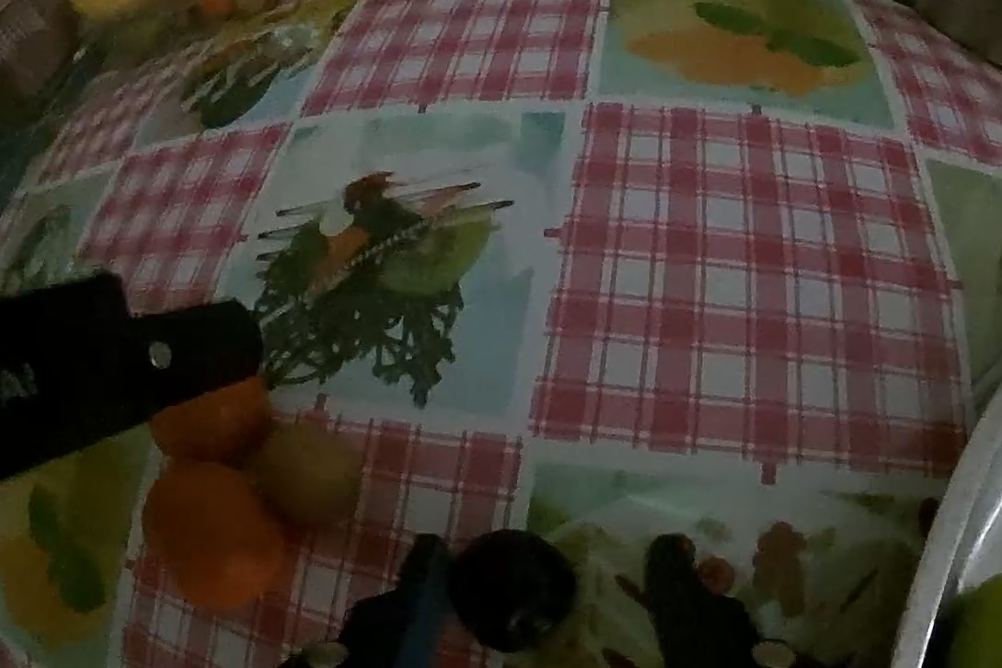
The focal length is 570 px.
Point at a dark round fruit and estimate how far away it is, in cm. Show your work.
Location: (511, 588)
Endpoints: (468, 545), (552, 630)
Apparent size = sqrt((552 - 468)**2 + (630 - 545)**2) = 120 px
True size ~ 2.6 cm
Distance = focal length * true size / apparent size = 570 * 2.6 / 120 = 12.3 cm
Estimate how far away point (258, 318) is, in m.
0.171
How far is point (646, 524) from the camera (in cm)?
13.2
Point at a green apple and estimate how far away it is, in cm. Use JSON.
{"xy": [996, 630], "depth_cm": 8.5}
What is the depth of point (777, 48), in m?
0.182
